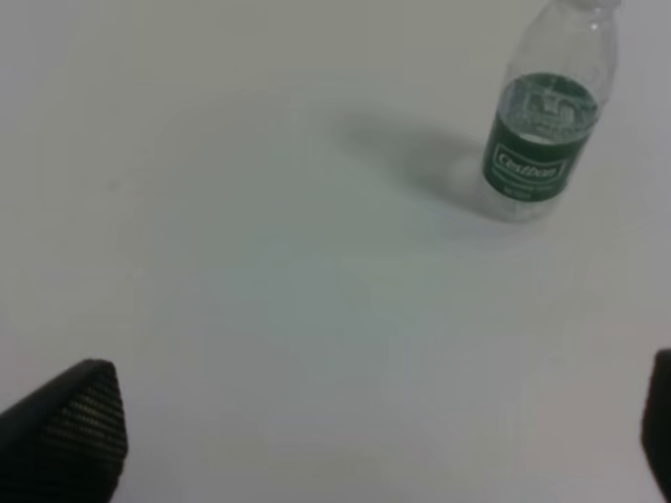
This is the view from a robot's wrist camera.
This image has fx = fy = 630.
- range the green label seen at (532, 147) to the point at (300, 136) (centimeters): 18
- depth margin the point at (53, 187) over the green label seen at (532, 147) (centimeters): 7
- depth reading for the point at (464, 454) (centimeters): 33
- depth to the point at (326, 104) (centimeters): 50
- distance from camera to the point at (300, 136) (centimeters): 47
- the point at (535, 481) camera depth (centimeters): 32
